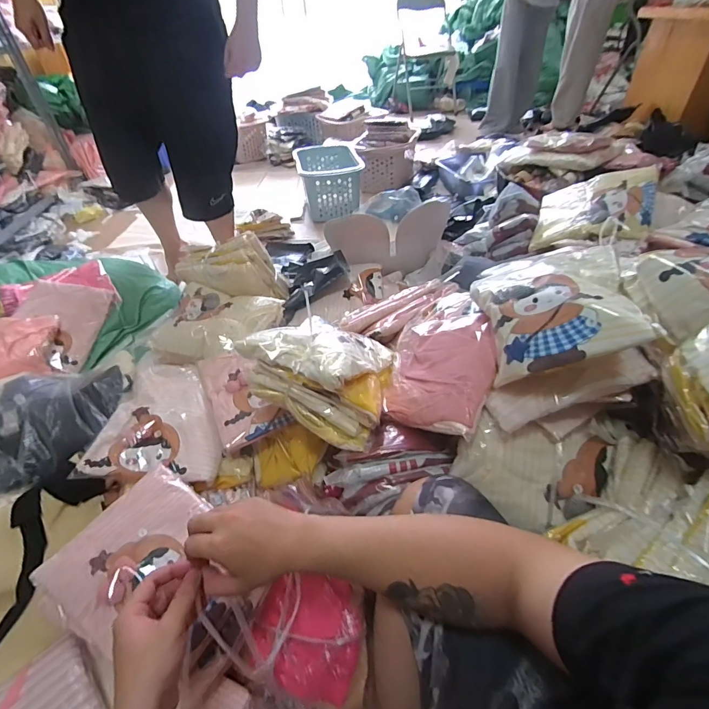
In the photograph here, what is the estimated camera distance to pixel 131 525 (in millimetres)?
591

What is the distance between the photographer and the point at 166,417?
757mm

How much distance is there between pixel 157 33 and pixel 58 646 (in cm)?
133.3

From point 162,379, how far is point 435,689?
718 mm

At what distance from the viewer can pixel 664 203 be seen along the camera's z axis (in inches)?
34.00

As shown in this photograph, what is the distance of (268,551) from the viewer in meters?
0.419

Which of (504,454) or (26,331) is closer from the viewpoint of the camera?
(504,454)

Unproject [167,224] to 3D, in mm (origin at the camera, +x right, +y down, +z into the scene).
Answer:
(-693, -484, 1409)

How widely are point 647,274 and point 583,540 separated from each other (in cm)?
34.2

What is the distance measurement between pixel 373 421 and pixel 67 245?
6.149ft

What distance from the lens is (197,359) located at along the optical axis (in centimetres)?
92.0

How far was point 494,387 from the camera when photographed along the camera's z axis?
1.862 feet

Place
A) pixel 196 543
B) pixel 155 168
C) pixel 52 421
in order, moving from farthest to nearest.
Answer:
pixel 155 168 > pixel 52 421 > pixel 196 543

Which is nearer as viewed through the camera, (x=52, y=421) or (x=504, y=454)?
(x=504, y=454)

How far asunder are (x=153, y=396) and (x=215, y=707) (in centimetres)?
52.2

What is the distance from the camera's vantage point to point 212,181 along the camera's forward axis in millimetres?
1184

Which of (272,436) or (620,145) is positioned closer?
(272,436)

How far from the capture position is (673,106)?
1859 millimetres

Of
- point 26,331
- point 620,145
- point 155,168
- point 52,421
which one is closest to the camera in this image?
point 52,421

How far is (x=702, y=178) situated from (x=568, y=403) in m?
1.551

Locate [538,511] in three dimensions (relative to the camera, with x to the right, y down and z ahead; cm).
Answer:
(25.8, 21.9, 53.9)

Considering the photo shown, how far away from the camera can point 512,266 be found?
74.7 centimetres

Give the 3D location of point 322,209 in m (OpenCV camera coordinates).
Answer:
(-0.152, -0.691, 1.791)
